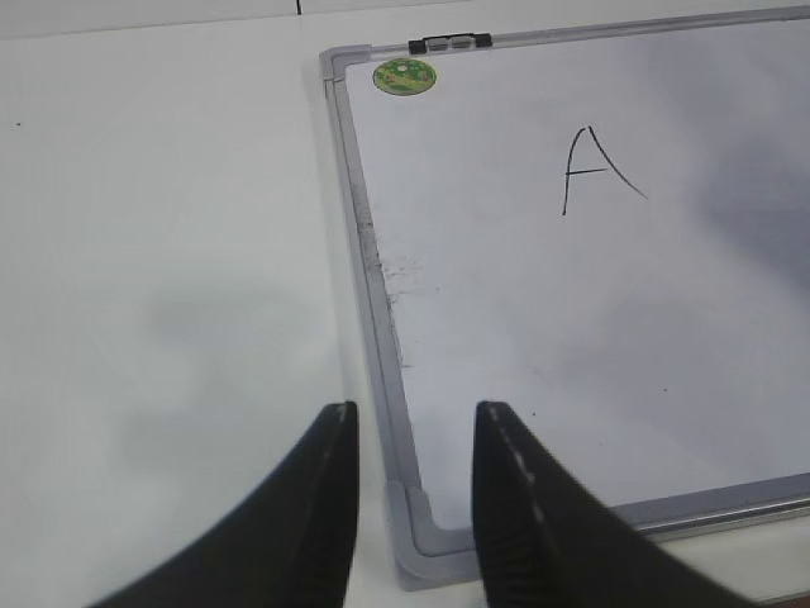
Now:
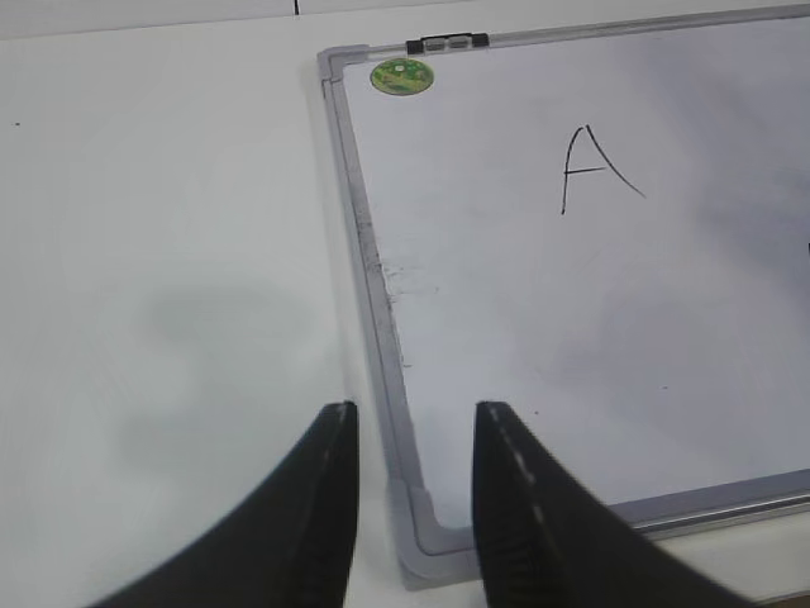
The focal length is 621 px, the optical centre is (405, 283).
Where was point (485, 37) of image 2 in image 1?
[488, 37]
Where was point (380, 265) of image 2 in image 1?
[380, 265]
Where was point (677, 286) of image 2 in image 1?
[678, 288]
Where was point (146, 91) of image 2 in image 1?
[148, 91]
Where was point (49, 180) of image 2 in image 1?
[52, 179]
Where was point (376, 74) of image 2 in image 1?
[378, 74]
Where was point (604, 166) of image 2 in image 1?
[606, 167]
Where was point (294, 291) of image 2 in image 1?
[294, 291]
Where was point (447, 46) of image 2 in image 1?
[450, 46]
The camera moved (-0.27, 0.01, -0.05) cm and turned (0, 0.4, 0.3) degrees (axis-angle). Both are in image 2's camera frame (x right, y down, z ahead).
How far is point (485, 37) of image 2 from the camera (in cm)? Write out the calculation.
Match in image 1: (488, 37)
Lens distortion: small
Corrected for the turn = (488, 37) rotated by (0, -0.4, -0.3) degrees = (482, 37)
Disparity in x = 482 - 485 = -3 px, too small to triangulate
Depth by eye: about 57.1 cm
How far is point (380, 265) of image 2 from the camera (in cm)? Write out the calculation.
Match in image 1: (380, 265)
Lens distortion: small
Corrected for the turn = (380, 265) rotated by (0, -0.4, -0.3) degrees = (376, 265)
Disparity in x = 376 - 380 = -4 px, too small to triangulate
Depth by eye: about 40.5 cm
